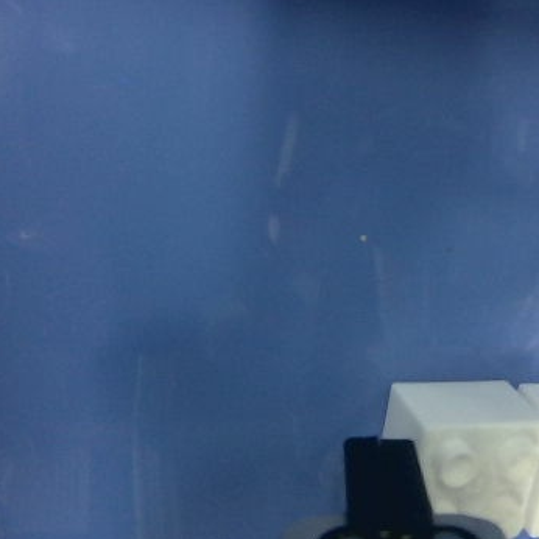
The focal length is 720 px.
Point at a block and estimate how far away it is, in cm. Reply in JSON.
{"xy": [475, 432], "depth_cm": 16.0}
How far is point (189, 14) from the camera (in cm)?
13.5
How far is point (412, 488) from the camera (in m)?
0.134
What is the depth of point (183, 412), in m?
0.161
